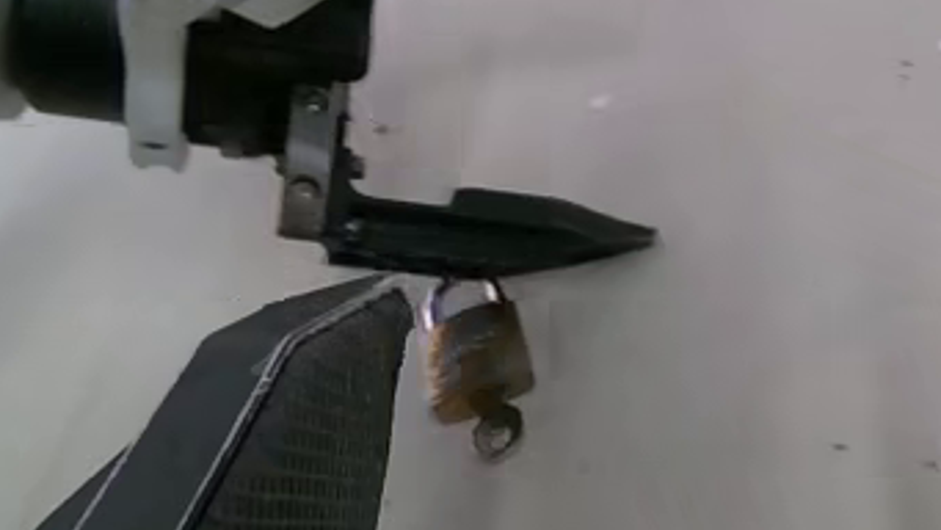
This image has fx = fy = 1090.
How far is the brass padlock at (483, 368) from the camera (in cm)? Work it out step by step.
Actual span ~ 2.4 cm
Endpoints: (425, 376), (531, 362)
Span in pixels = sqrt((531 - 425)**2 + (376 - 362)**2) = 107 px
Distance = focal length * actual span / span in pixels = 1090 * 2.4 / 107 = 24.4 cm
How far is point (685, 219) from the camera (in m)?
0.247
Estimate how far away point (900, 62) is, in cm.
25.9
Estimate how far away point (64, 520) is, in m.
0.064
